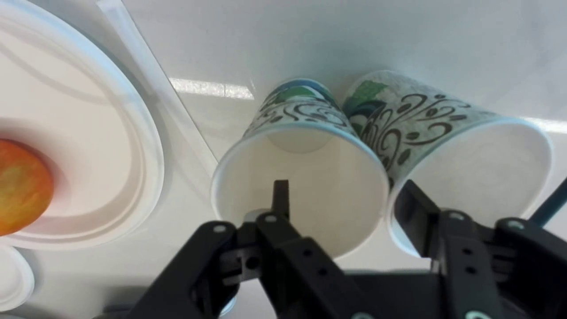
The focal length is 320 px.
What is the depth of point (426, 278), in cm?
9.4
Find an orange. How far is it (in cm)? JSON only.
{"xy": [22, 188], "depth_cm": 24.0}
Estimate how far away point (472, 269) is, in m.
0.088
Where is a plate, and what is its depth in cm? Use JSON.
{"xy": [152, 170], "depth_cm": 26.5}
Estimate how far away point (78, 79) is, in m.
0.235
